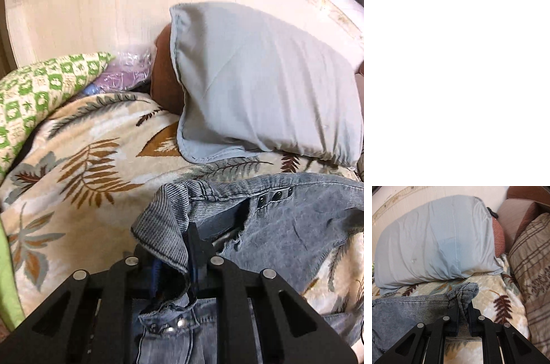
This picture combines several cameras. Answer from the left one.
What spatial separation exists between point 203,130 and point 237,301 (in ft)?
0.920

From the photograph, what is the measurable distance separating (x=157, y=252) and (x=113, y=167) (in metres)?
0.248

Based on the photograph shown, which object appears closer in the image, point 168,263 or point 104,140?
point 168,263

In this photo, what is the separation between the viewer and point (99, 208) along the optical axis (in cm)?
24.5

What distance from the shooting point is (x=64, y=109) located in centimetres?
30.9

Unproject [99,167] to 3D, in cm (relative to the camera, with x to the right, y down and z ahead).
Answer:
(-14.7, -2.6, 28.3)

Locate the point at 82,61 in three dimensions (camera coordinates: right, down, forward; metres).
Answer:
(-0.243, -0.305, 0.299)

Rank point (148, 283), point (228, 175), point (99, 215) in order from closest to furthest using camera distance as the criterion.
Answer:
point (148, 283) → point (99, 215) → point (228, 175)

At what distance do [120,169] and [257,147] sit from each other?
0.881ft

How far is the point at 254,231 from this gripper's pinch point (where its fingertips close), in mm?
83

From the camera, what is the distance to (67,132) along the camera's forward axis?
30.1 centimetres

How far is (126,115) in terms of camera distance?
34.7cm

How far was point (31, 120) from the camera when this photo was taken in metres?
0.231

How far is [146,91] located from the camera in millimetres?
414

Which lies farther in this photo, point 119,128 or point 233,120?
point 119,128

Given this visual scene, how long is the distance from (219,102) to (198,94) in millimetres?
39

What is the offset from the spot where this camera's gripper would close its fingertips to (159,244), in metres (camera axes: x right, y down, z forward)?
(-0.004, -0.006, -0.052)

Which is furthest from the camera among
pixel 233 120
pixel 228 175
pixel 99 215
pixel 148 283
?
pixel 228 175

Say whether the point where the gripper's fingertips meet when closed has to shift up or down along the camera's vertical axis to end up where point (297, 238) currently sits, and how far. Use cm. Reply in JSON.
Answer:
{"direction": "down", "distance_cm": 3.6}

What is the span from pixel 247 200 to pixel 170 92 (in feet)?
1.081

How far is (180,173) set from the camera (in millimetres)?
292

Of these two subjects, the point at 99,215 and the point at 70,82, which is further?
the point at 70,82

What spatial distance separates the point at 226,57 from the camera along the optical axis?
249 millimetres

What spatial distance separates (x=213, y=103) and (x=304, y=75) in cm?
24.4

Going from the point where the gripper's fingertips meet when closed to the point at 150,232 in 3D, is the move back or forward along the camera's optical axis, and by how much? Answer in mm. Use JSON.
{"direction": "back", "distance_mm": 48}

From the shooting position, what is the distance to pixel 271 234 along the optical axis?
0.164 meters

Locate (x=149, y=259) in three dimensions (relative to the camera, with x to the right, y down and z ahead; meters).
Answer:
(-0.015, 0.037, 0.075)
